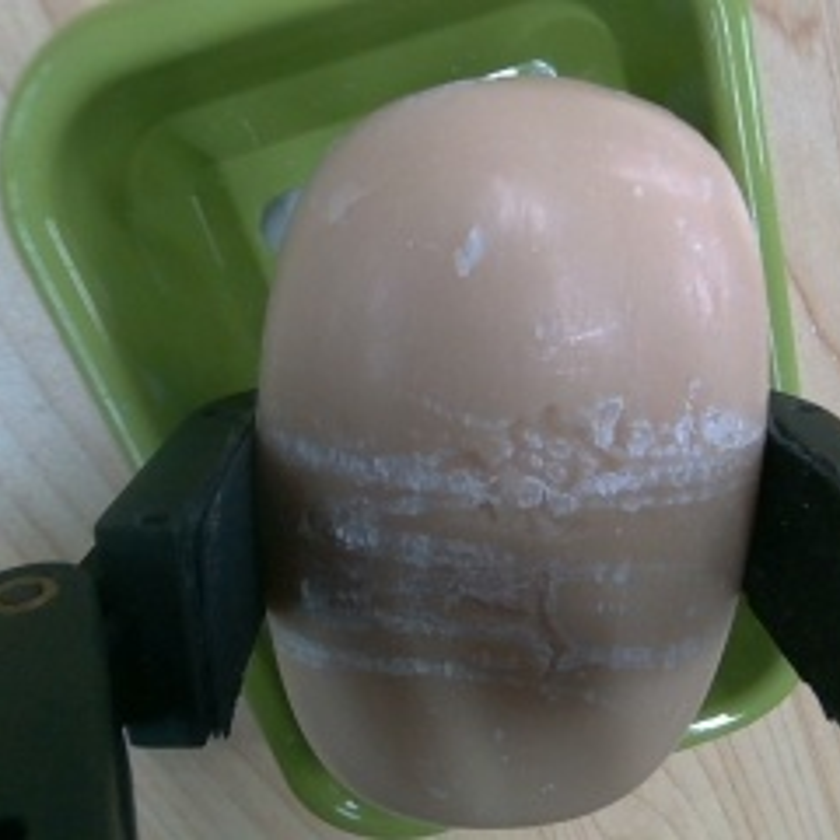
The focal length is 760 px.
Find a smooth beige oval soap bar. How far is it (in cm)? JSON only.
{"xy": [512, 404], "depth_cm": 7.2}
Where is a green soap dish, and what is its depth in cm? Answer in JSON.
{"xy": [187, 99], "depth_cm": 10.4}
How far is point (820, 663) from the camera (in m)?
0.08
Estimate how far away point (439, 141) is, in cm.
7.3
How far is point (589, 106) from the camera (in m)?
0.07
